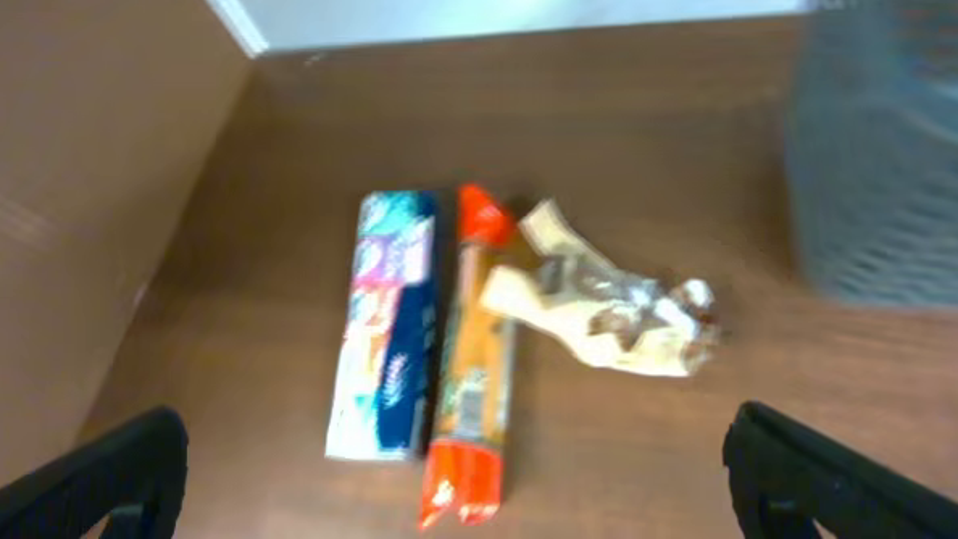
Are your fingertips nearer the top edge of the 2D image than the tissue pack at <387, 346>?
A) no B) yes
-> A)
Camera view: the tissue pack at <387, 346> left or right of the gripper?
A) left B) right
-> A)
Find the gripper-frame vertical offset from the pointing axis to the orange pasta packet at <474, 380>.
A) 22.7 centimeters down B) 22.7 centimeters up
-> A)
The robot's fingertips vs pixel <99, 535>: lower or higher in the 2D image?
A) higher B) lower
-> A)
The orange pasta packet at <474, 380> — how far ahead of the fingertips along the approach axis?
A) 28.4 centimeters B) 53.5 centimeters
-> A)
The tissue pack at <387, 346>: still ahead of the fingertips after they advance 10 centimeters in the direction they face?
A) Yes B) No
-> A)
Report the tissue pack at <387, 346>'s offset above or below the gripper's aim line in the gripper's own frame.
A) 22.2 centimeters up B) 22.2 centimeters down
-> B)
